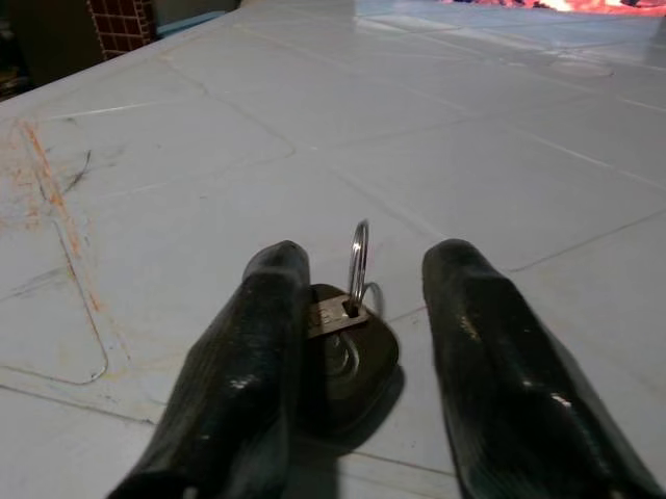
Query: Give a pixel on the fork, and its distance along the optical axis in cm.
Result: not visible
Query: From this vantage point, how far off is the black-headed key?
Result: 9.6 cm
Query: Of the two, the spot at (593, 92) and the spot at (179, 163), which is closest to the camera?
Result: the spot at (179, 163)
